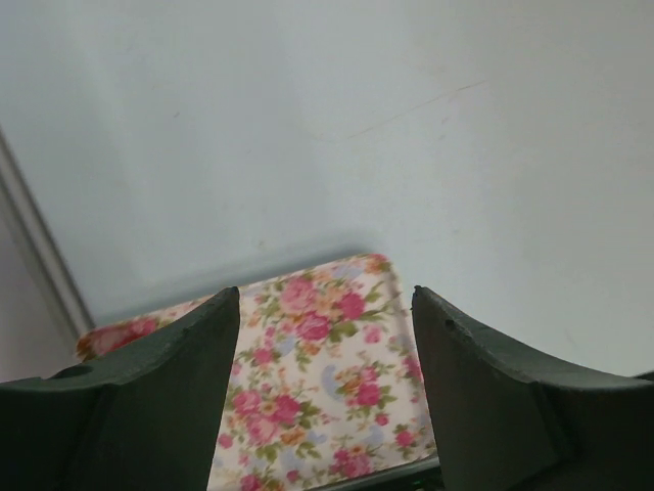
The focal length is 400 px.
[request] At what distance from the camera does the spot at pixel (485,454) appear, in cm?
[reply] 8.1 cm.
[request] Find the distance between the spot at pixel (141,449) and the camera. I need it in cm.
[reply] 7.3 cm.
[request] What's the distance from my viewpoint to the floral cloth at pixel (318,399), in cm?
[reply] 37.7 cm.
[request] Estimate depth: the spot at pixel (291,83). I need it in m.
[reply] 0.319 m.
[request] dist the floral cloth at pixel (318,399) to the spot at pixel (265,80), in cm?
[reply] 28.6 cm.
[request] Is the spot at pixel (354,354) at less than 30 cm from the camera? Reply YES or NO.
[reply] NO.
